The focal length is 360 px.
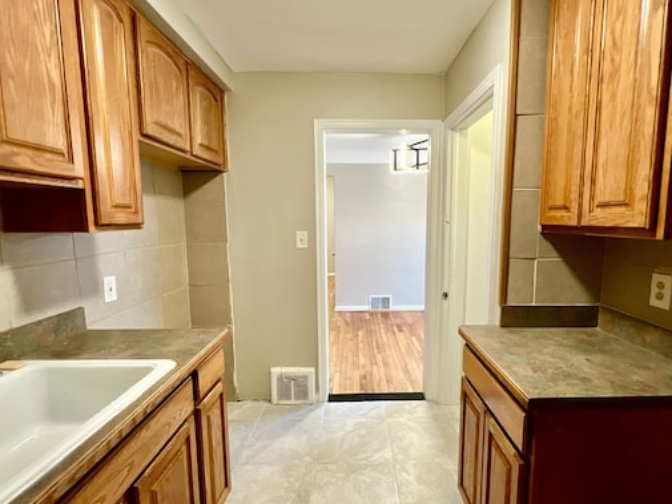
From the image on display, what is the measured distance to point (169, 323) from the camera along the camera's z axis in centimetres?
228

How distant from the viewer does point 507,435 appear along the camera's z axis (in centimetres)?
104

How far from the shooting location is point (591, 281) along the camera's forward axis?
1468 millimetres

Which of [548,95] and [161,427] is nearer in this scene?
[161,427]

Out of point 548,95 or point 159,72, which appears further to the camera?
point 159,72

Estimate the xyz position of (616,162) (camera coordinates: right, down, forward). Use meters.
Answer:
(0.82, -0.26, 1.00)

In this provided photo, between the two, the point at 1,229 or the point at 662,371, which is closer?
the point at 662,371

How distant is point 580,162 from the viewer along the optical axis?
45.9 inches

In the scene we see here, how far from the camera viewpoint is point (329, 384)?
9.48 ft

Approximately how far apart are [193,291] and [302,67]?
5.33ft

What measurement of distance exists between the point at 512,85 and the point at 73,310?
199cm

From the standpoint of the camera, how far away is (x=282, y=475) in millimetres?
1897

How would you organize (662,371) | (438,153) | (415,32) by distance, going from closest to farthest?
1. (662,371)
2. (415,32)
3. (438,153)

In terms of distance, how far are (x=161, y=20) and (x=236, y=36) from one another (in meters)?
0.44

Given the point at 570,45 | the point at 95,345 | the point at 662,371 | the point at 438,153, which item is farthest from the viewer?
the point at 438,153

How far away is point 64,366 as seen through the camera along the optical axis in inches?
47.8

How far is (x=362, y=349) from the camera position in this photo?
380 cm

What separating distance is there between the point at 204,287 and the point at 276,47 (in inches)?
61.2

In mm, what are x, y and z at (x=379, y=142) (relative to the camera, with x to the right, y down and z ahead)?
(545, -1294, 4341)

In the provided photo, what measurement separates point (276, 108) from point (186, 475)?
206 centimetres

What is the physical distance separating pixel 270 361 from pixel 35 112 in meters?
1.97

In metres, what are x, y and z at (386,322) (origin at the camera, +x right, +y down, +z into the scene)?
(0.70, 0.95, 4.80)

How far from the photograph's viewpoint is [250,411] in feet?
8.27
